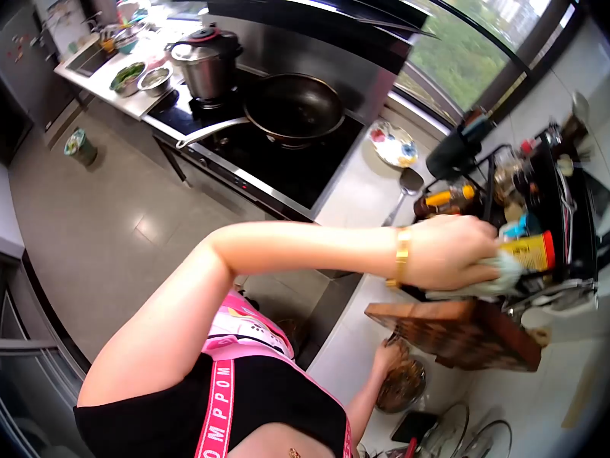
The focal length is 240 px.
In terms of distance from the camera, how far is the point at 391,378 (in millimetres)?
561

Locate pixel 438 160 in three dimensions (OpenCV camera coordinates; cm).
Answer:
(49.8, -24.8, 74.1)

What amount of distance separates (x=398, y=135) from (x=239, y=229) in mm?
813

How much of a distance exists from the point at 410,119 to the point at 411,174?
0.278 metres

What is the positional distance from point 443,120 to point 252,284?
4.114ft

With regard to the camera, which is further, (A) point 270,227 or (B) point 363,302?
(B) point 363,302

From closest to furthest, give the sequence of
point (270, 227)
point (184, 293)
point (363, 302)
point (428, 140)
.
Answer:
point (184, 293)
point (270, 227)
point (363, 302)
point (428, 140)

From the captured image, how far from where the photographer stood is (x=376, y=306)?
559 mm

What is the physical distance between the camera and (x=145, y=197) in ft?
4.560

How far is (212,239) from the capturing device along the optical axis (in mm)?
263

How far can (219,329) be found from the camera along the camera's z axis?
40.5 centimetres

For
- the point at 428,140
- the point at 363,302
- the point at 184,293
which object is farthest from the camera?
the point at 428,140

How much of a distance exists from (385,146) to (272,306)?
1.004 metres

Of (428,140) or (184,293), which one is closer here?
(184,293)

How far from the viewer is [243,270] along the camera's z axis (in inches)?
9.99

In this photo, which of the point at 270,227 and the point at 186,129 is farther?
the point at 186,129

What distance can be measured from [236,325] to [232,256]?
0.268 meters

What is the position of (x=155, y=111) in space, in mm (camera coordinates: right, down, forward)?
(-703, -554, 840)

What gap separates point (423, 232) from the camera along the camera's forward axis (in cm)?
18.9

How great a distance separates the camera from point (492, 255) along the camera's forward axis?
0.553 feet

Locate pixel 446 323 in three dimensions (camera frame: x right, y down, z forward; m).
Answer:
(0.237, 0.159, 0.316)

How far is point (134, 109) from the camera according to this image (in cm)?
69.7

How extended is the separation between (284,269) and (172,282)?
117 millimetres
